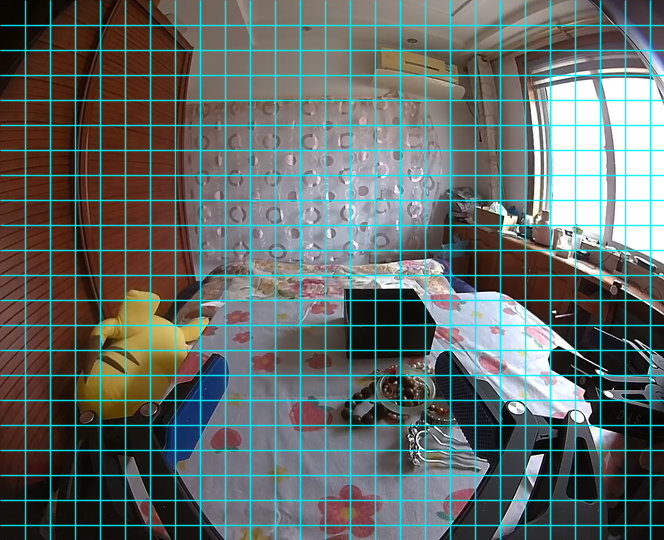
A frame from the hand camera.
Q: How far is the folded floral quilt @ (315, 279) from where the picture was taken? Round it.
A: 140 cm.
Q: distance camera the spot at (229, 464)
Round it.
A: Approximately 19 cm.
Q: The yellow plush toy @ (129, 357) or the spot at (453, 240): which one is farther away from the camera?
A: The spot at (453, 240) is farther.
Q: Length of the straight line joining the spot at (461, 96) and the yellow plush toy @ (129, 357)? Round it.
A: Around 289 cm.
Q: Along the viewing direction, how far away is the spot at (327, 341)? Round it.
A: Somewhere near 40 cm.
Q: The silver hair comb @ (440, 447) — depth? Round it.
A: Somewhere near 21 cm.
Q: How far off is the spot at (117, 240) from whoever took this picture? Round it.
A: 63 cm from the camera.
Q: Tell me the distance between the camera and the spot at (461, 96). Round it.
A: 172 cm, roughly.
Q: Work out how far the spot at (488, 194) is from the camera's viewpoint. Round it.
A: I'd estimate 191 cm.
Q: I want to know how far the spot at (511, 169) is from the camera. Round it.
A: The depth is 167 cm.
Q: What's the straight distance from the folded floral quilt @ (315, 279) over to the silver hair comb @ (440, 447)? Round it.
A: roughly 122 cm
